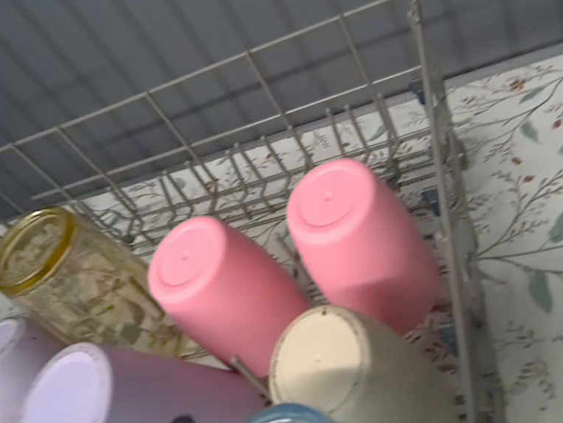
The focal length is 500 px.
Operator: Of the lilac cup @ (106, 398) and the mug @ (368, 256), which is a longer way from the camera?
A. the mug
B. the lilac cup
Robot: A.
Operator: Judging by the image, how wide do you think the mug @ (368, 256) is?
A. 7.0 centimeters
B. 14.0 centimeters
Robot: A.
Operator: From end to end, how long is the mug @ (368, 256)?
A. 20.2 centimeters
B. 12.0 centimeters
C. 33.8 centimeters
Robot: B.
